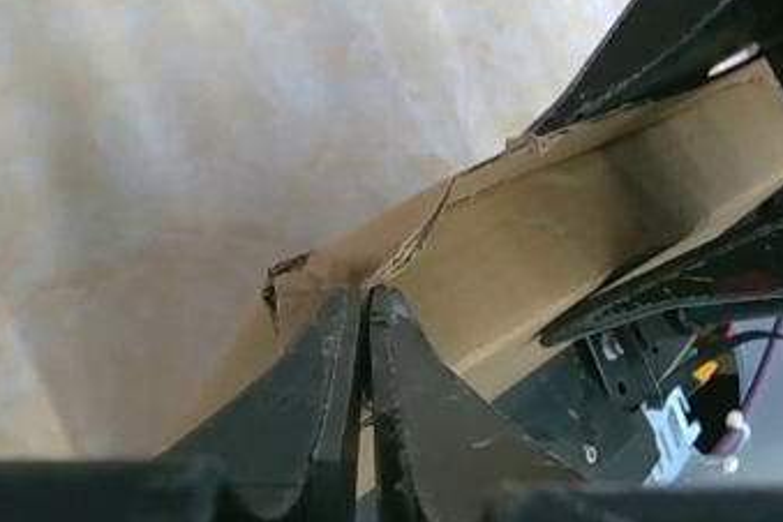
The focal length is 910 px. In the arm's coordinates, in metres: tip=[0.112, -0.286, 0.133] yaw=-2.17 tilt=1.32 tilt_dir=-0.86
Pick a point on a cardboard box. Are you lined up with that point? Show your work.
Cardboard box: at (585, 206)
Going straight down, the gripper lands at: (29, 383)
Offset right in the image ≈ 0.063 m
Offset up in the image ≈ 0.032 m
Image right, in the arm's axes = (cos(yaw), sin(yaw)) = (cos(-2.17), sin(-2.17)) = (-0.564, -0.826)
Image up, in the arm's axes = (-sin(yaw), cos(yaw)) = (0.826, -0.564)
Move = offset right · image right + offset up · image up = 0.063 · (-0.564, -0.826) + 0.032 · (0.826, -0.564) = (-0.009, -0.070) m
Target = tip + move = (0.112, -0.286) + (-0.009, -0.070) = (0.103, -0.356) m
Length of the move = √((-0.009)² + (-0.070)²) = 0.071 m
Lined up (within 0.02 m)? 0.071 ≥ 0.02, so no
